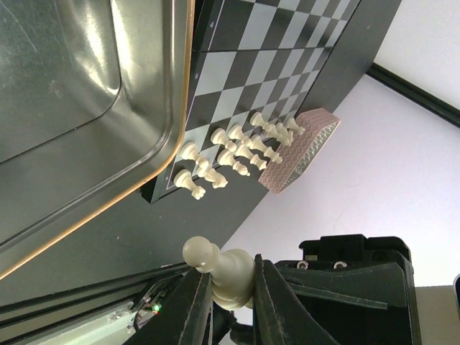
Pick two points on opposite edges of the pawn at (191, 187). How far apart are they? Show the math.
True size ~ 3.0 cm
Endpoints: (177, 173), (201, 197)
Size in pixels = sqrt((201 - 177)**2 + (197 - 173)**2) = 34 px
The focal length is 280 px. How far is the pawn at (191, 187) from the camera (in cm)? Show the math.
Distance from the camera = focal length * true size / size in pixels = 280 * 3.0 / 34 = 24.7 cm
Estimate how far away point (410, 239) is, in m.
0.75
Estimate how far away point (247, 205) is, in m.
0.69
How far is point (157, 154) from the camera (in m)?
0.14
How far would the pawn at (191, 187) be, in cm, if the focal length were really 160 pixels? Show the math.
Distance from the camera = focal length * true size / size in pixels = 160 * 3.0 / 34 = 14.1 cm
